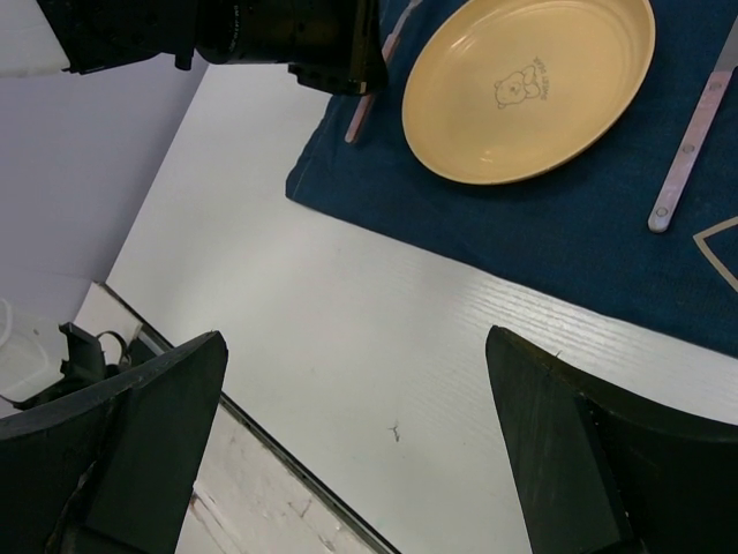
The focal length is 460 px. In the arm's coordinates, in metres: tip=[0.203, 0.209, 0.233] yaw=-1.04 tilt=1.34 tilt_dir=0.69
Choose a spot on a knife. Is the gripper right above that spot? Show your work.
Knife: pixel (692, 127)
Where the gripper would land: (538, 411)
Error right in the picture ≈ 0.130 m
Error up in the picture ≈ 0.166 m
Picture right, in the arm's axes = (cos(yaw), sin(yaw)) = (cos(-1.04), sin(-1.04)) = (0.506, -0.862)
Picture up, in the arm's axes = (-sin(yaw), cos(yaw)) = (0.862, 0.506)
Move = error right * picture right + error up * picture up = 0.130 * (0.506, -0.862) + 0.166 * (0.862, 0.506) = (0.209, -0.028) m
New position = tip + move = (0.203, 0.209) + (0.209, -0.028) = (0.412, 0.181) m
Length of the move = sqrt(0.209^2 + (-0.028)^2) = 0.211 m
Lined up (within 0.02 m)? 0.211 >= 0.02, so no
